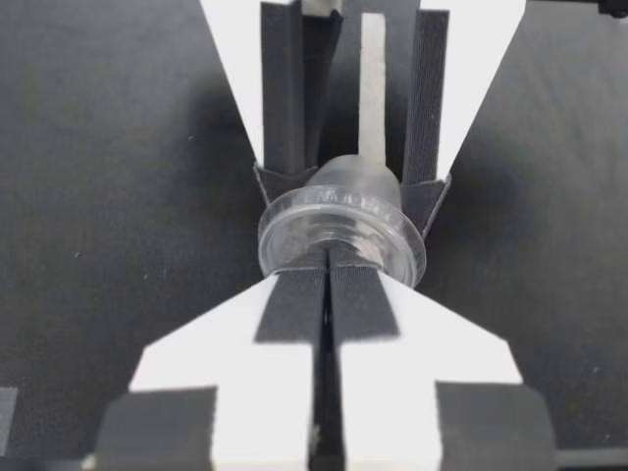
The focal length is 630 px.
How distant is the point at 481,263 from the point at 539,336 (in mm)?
27

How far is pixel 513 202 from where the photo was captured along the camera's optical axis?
0.200 metres

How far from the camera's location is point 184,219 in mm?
194

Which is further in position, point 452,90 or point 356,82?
point 356,82

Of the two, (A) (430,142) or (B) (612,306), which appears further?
(B) (612,306)

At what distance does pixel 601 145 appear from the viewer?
210mm

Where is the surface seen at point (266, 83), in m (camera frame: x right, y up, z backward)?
(-0.016, 0.035, -0.148)

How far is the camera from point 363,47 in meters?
0.226

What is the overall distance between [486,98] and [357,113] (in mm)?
45

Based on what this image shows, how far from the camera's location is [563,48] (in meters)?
0.228

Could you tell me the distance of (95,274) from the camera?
0.186m

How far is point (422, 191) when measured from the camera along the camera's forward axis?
6.19 inches

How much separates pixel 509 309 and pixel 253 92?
0.096 m

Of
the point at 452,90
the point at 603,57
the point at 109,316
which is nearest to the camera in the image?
the point at 452,90

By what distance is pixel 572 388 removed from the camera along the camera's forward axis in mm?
174

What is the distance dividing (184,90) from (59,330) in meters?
0.090

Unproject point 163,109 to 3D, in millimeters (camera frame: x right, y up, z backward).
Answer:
(-58, 42, -212)

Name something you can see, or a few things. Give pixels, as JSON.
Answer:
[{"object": "lid", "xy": [340, 238]}]
